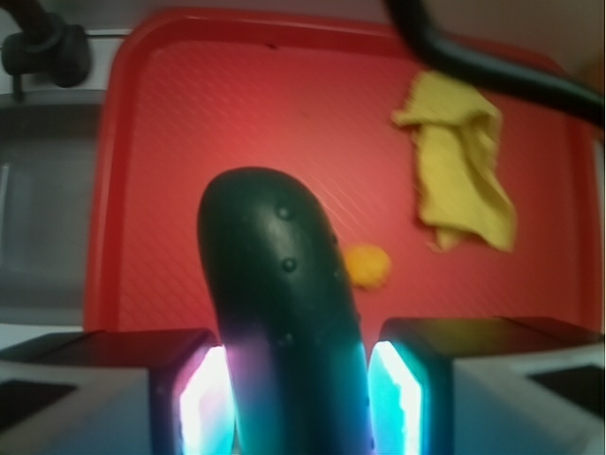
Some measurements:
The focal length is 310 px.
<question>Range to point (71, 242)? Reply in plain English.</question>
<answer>It's 22.2 centimetres away.</answer>
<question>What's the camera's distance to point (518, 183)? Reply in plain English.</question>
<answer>Somewhere near 25.4 centimetres.</answer>
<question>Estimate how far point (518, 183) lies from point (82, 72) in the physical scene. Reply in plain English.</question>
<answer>Approximately 36.1 centimetres.</answer>
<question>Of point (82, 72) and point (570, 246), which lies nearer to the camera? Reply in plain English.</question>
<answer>It looks like point (82, 72) is nearer.</answer>
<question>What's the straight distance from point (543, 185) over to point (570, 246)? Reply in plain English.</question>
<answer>Best guess: 6.1 centimetres.</answer>
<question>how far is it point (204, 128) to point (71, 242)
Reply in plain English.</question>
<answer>Around 12.9 centimetres, point to point.</answer>
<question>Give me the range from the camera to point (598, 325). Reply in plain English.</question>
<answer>I'd estimate 24.2 centimetres.</answer>
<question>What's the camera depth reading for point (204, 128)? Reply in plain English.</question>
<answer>I'd estimate 23.2 centimetres.</answer>
